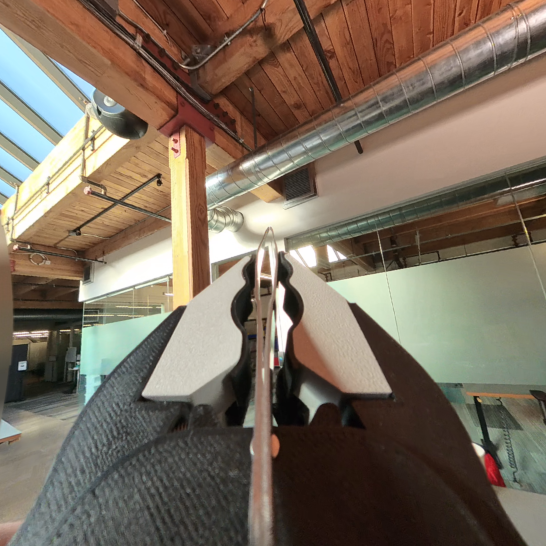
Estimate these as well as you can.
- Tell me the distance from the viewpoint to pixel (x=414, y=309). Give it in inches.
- 80.3 inches
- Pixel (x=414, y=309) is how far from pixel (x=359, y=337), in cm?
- 228.3 centimetres
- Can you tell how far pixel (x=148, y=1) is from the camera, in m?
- 1.483 metres
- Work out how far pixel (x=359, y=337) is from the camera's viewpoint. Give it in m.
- 0.080 metres
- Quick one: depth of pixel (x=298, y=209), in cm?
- 265.1 centimetres
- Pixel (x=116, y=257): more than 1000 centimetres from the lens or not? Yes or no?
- no
